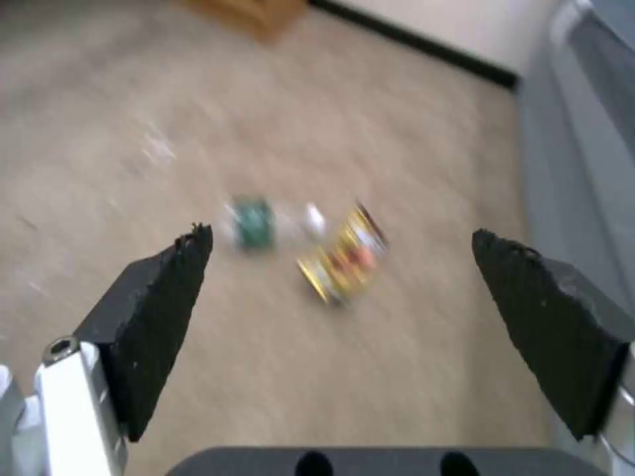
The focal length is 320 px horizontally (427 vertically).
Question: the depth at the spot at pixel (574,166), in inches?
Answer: 22.8 in, roughly.

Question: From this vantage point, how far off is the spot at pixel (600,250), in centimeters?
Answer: Depth: 44.6 cm.

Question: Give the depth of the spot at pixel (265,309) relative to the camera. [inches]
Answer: Estimated at 19.9 in.

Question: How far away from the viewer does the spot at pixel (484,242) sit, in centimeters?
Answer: It's 11.7 cm away.

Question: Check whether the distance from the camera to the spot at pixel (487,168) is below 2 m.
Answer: Yes.

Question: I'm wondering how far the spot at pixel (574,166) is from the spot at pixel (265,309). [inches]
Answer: About 22.9 in, straight-line.

